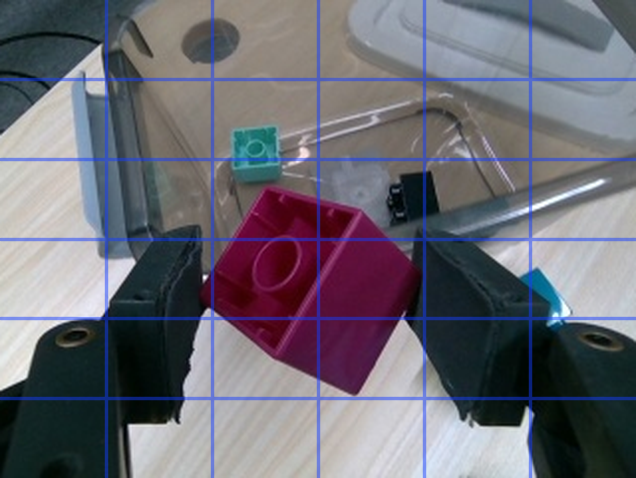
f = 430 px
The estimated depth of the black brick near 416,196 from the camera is 255 mm.
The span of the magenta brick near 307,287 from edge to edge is 41 mm.
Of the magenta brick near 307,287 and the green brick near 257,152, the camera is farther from the green brick.
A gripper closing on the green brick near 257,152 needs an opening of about 33 mm.
